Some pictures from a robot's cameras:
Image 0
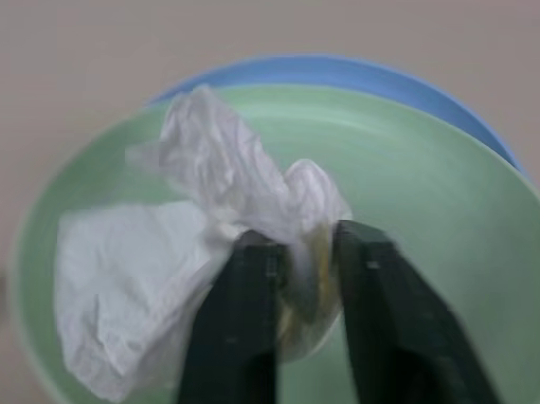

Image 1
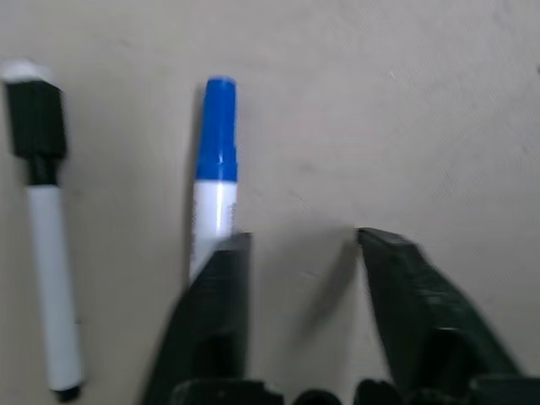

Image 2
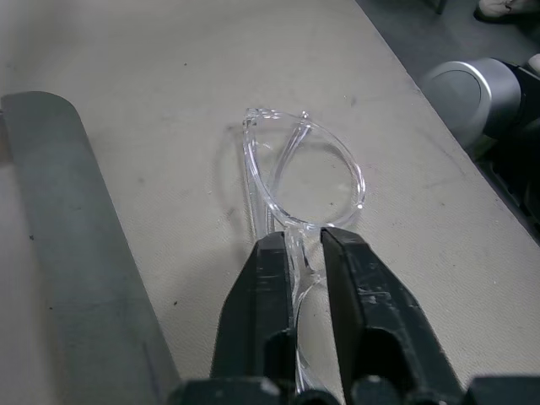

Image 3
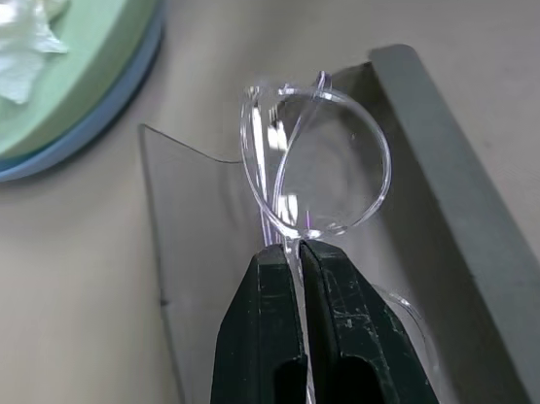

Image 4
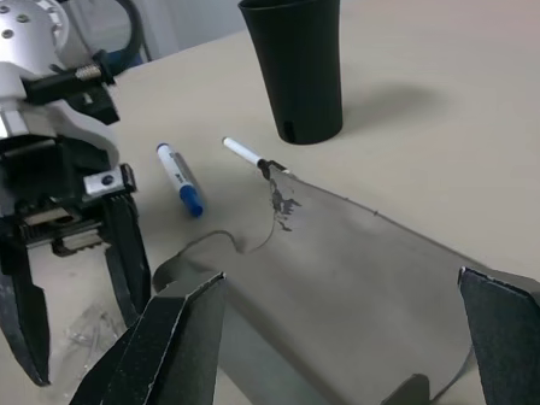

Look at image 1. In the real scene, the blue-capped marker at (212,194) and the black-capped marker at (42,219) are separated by two inches, point to point.
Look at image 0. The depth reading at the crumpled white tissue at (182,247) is four inches.
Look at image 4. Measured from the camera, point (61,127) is nine inches away.
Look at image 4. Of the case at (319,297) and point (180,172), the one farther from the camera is point (180,172).
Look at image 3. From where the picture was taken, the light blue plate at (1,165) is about eight inches away.
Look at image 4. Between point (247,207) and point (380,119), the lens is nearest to point (247,207).
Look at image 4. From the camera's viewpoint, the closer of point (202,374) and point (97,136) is point (202,374).
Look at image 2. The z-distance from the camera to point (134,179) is five inches.
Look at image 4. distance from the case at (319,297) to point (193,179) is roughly seven inches
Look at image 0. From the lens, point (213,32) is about twelve inches away.
